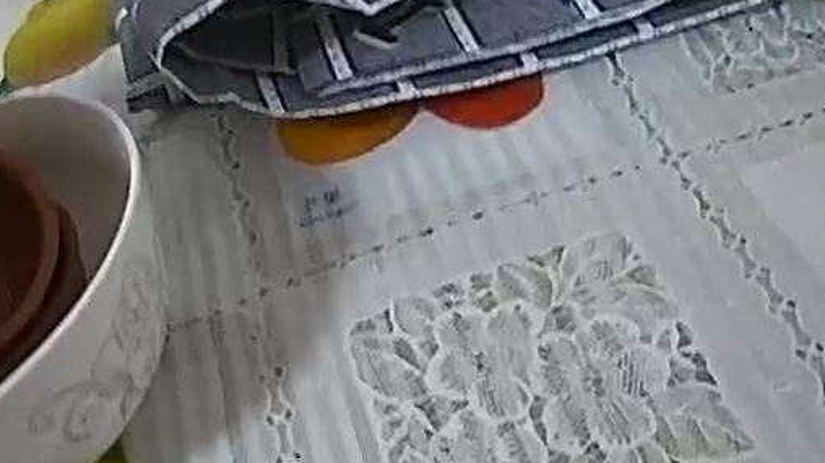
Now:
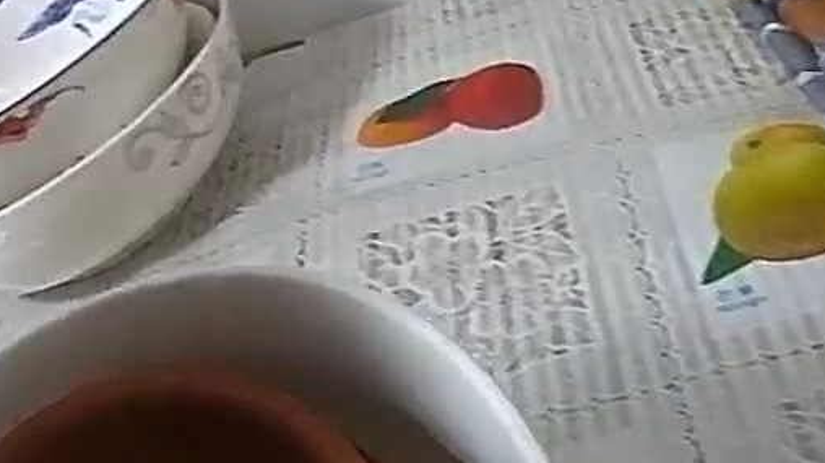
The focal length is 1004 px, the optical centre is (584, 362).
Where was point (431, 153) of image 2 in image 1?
out of view
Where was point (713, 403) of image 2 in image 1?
out of view
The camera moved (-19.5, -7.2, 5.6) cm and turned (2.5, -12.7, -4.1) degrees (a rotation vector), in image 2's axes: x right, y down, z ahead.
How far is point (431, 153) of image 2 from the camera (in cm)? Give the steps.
Match in image 1: out of view, so can't triangulate
Depth ≈ 40.7 cm
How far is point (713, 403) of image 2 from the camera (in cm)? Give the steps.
Match in image 1: out of view, so can't triangulate
Depth ≈ 29.9 cm
